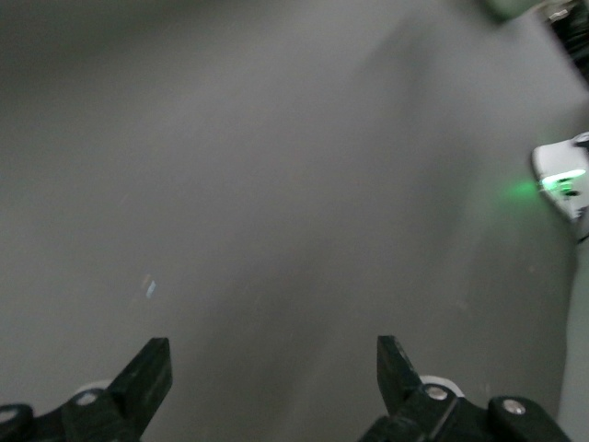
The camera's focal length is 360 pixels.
closer one? the spot at (x=356, y=245) / the spot at (x=87, y=222) spot at (x=87, y=222)
Length of the straight line joining the spot at (x=559, y=248) and the spot at (x=449, y=285)? (in centimetres) 47.6
Depth reading at the spot at (x=559, y=248)? (in centimetres) 90.7
What's the distance to the spot at (x=550, y=150) from the camera position? (in centimetres) 95.9
